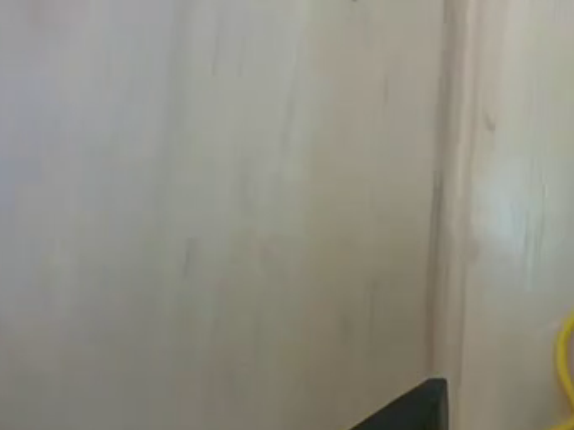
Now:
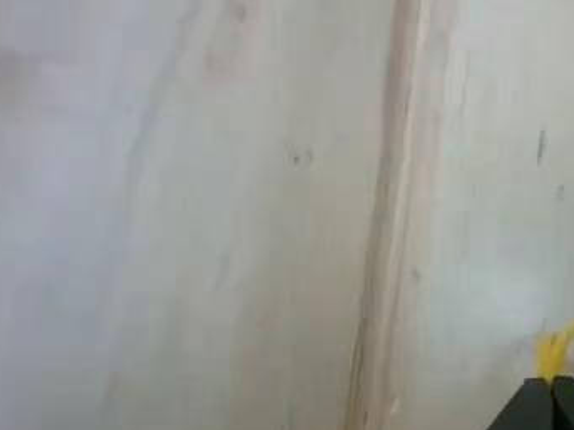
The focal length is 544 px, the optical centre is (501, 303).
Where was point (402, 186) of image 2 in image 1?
[468, 30]
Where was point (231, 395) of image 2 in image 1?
[314, 261]
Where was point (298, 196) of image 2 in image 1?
[359, 46]
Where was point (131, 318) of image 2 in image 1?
[202, 186]
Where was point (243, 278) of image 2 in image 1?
[311, 138]
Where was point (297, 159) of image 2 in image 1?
[353, 4]
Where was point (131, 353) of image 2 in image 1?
[207, 223]
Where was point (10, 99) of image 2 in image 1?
out of view
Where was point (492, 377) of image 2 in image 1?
out of view
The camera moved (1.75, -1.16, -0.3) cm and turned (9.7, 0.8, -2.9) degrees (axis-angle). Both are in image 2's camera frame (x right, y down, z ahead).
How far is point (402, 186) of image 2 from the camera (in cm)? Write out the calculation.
In image 1: (468, 30)
Lens distortion: small
With the camera's turn undone = (468, 30) rotated by (-9.7, -0.8, 2.9) degrees = (474, 136)
Shift in x = 474 - 402 = 72 px
Pixels from centre = 474 - 501 = -27 px
Depth = (focal length * move right - pixels from centre * move ahead) / shift = (544 * 1.75 - (-27) * (-0.3)) / 72 = (952 - 8.1) / 72 = 943.9 / 72 = 13.1 cm
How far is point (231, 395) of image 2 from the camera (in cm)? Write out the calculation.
In image 1: (314, 261)
Lens distortion: small
With the camera's turn undone = (314, 261) rotated by (-9.7, -0.8, 2.9) degrees = (306, 344)
Shift in x = 306 - 231 = 75 px
Pixels from centre = 306 - 501 = -195 px
Depth = (focal length * move right - pixels from centre * move ahead) / shift = (544 * 1.75 - (-195) * (-0.3)) / 75 = (952 - 58.5) / 75 = 893.5 / 75 = 11.9 cm
